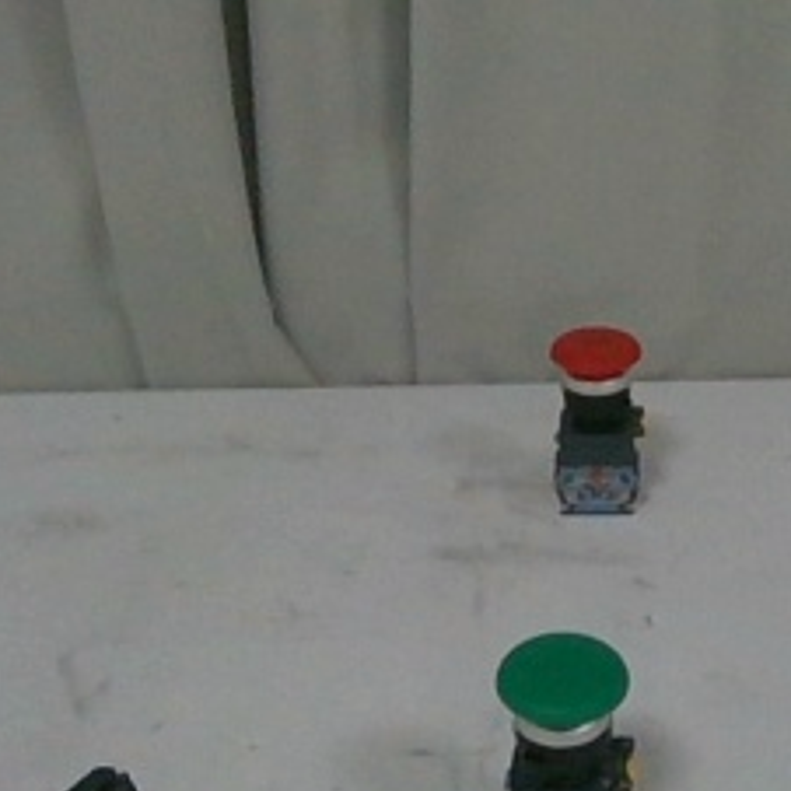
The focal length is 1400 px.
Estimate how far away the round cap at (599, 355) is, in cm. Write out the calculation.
Physical size ≈ 3.6 cm
Edges: (551, 355), (638, 355)
Size in pixels = 638 - 551 = 87 px
Distance = focal length × physical size / size in pixels = 1400 × 3.6 / 87 = 57.9 cm
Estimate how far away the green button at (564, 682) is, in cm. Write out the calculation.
Physical size ≈ 3.8 cm
Edges: (498, 682), (628, 682)
Size in pixels = 628 - 498 = 130 px
Distance = focal length × physical size / size in pixels = 1400 × 3.8 / 130 = 40.9 cm
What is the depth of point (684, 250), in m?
0.662
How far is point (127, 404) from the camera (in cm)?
70.9
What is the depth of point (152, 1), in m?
0.582
